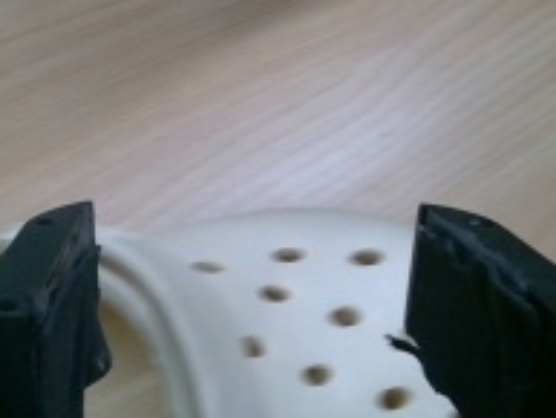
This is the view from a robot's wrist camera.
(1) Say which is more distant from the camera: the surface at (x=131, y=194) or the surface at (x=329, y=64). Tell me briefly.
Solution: Looks like the surface at (x=329, y=64).
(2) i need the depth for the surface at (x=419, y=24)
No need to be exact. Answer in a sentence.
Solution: It's roughly 32 cm from the lens.
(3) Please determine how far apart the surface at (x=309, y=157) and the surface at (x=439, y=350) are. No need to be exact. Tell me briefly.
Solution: 18 cm or so.
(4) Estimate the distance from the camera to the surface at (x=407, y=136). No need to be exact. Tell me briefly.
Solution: About 29 cm from the camera.
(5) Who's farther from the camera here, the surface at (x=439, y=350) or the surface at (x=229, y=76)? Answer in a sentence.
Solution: The surface at (x=229, y=76) is the more distant one.
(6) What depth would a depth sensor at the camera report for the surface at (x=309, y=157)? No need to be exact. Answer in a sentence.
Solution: I'd say 28 cm.
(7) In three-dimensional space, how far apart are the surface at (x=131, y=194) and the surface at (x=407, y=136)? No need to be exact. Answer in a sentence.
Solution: That's roughly 13 cm.
